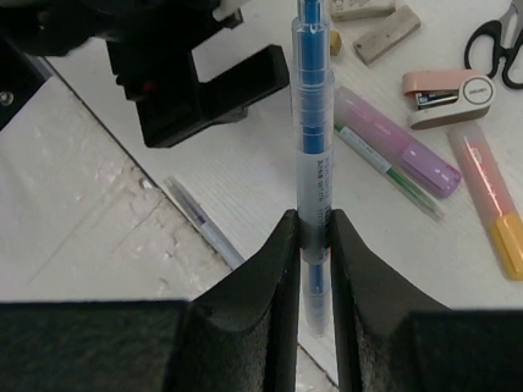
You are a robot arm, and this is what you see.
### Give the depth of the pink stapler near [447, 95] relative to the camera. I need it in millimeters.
353 mm

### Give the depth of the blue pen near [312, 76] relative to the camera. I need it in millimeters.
108 mm

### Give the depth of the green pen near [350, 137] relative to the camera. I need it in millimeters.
375 mm

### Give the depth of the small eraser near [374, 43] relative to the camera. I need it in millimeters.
384 mm

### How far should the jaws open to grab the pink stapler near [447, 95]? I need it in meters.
0.039 m

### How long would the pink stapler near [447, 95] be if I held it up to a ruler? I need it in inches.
2.2 in

